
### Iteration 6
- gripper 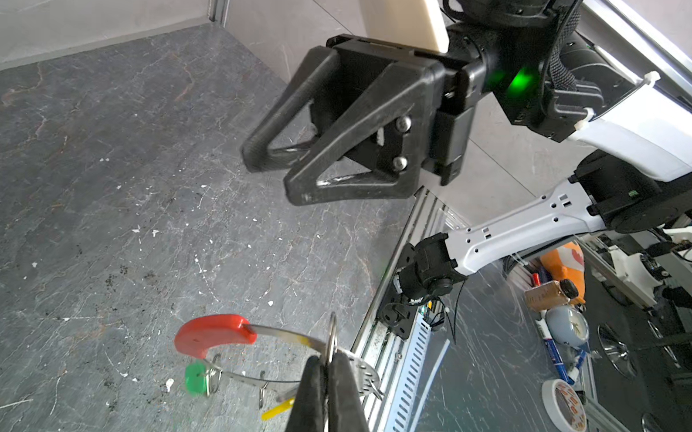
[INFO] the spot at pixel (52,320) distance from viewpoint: 325 mm
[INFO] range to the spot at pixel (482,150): 722 mm
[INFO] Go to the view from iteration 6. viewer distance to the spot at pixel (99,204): 406 mm
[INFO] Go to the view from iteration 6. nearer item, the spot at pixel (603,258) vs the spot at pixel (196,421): the spot at pixel (196,421)

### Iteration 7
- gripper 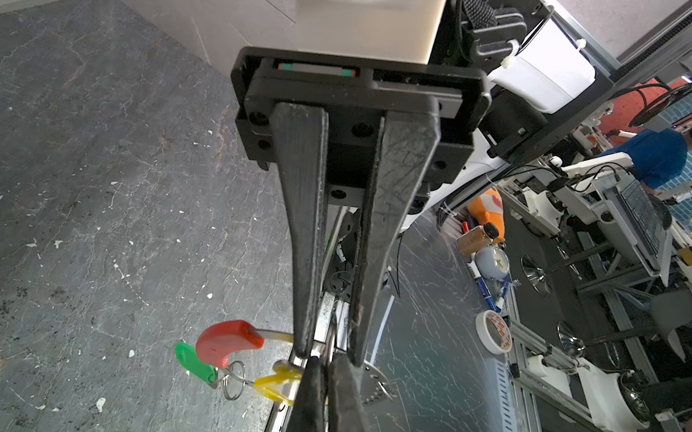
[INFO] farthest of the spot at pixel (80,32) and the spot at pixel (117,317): the spot at pixel (80,32)
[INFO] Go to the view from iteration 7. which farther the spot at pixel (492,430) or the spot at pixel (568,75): the spot at pixel (492,430)
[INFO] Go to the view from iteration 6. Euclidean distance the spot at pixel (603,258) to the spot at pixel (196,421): 1376 mm
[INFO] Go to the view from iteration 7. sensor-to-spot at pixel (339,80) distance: 106 mm
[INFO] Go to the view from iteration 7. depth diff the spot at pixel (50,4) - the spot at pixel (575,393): -267 mm
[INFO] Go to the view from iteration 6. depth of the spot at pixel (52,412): 295 mm
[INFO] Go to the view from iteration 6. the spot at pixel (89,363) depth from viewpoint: 325 mm
